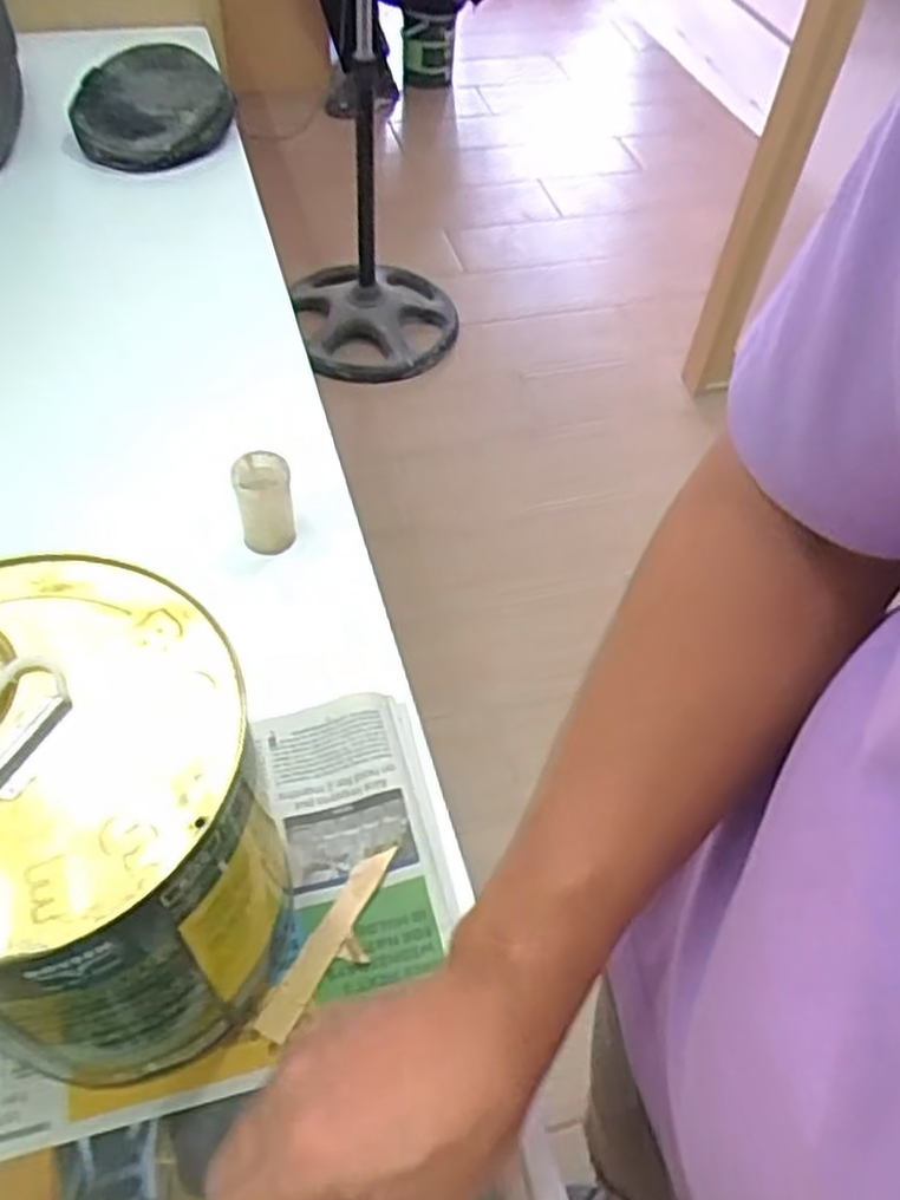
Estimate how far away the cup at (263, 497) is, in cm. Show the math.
Opposite edges: (257, 451), (270, 556)
Actual size ≈ 7.5 cm
Size in the image = √((270 − 257)² + (556 − 451)²) = 106 px
Focal length ≈ 910 px
Distance from the camera = focal length × actual size ÷ size in the image = 910 × 7.5 ÷ 106 = 64.4 cm
